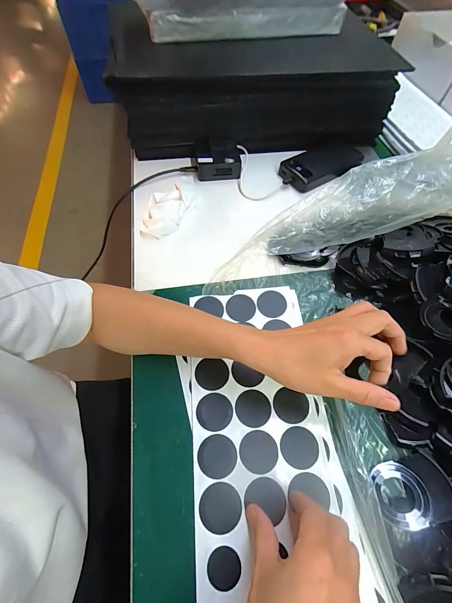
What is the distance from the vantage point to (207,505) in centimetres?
27.1

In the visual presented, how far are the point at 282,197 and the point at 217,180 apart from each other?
123 mm

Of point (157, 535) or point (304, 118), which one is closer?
point (157, 535)

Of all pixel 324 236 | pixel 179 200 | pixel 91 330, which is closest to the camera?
pixel 91 330

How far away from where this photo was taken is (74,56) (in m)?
1.973

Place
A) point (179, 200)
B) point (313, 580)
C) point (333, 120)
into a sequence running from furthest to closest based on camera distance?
point (333, 120)
point (179, 200)
point (313, 580)

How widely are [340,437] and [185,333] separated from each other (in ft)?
0.646

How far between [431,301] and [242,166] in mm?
369

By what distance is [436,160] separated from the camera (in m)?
0.368

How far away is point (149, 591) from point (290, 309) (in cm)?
31.2

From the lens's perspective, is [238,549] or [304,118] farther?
[304,118]

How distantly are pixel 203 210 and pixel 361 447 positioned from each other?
1.317 ft

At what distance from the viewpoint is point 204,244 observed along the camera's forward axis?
447 mm

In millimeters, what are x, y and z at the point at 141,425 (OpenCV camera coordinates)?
(-91, 134, 308)

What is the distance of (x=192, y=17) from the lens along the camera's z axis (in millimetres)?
474

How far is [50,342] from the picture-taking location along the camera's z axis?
0.282m

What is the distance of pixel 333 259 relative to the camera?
0.431 m

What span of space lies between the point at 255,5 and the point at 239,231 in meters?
0.384

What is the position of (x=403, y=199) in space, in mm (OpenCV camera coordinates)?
(237, -137, 379)

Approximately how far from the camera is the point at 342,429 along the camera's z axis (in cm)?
30.0

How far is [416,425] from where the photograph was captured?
1.001ft

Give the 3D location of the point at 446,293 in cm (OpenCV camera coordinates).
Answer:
(25.6, -0.9, 33.0)

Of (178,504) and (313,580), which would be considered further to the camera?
(178,504)
